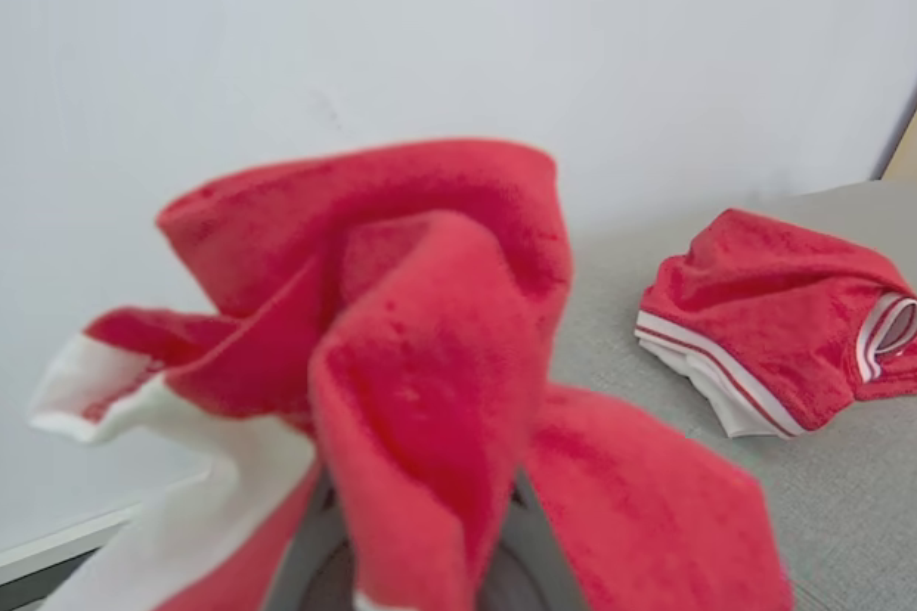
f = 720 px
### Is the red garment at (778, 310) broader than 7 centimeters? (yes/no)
Yes

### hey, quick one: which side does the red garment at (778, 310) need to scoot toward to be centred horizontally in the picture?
Left

